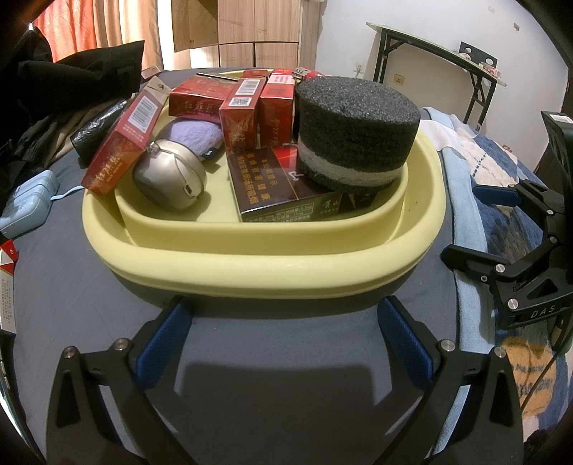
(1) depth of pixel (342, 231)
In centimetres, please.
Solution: 9.4 cm
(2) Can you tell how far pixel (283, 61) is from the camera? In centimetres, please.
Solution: 126.1 cm
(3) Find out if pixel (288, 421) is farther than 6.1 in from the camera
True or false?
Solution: false
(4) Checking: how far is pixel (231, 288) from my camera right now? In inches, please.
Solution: 3.1 in
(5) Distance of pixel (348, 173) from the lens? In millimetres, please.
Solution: 105 mm
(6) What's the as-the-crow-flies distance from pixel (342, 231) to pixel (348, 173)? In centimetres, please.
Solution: 3.3 cm
